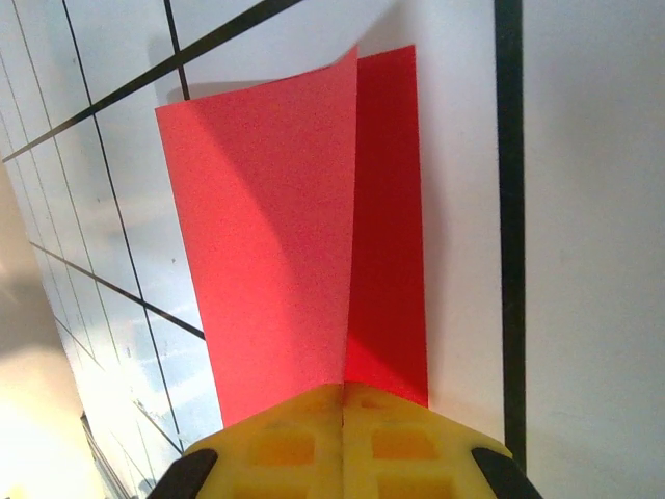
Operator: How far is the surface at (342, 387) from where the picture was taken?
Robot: ~3.4 inches
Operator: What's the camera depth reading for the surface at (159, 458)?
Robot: ~12.0 inches
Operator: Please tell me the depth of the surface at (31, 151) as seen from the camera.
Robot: ~13.3 inches
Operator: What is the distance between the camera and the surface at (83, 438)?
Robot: ~25.9 inches
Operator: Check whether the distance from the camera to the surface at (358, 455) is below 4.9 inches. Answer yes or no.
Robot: Yes
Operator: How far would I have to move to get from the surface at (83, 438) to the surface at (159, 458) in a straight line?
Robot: ~18.5 inches
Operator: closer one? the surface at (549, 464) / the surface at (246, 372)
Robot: The surface at (549, 464)
